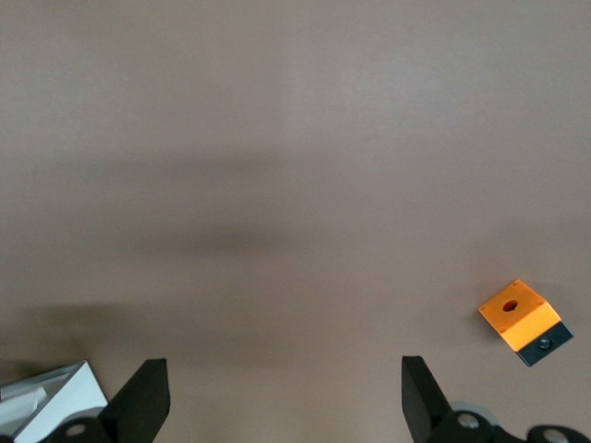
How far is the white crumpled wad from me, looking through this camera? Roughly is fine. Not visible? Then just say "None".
None
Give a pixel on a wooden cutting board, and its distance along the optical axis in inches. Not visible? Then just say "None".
None
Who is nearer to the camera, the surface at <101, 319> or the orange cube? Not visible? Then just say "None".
The orange cube, I think.
